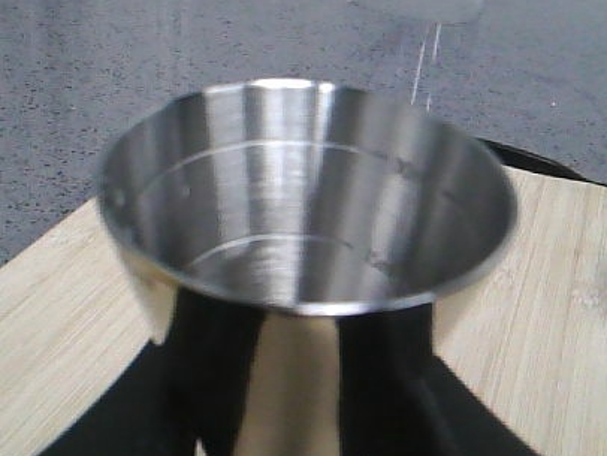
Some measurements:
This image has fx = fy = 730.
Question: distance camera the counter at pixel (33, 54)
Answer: Depth: 0.416 meters.

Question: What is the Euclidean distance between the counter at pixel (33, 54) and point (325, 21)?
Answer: Estimated: 0.203 meters.

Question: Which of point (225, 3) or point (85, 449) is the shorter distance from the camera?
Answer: It looks like point (85, 449) is nearer.

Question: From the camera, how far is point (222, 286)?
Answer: Around 0.107 meters.

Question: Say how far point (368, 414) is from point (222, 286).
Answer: About 0.031 meters.

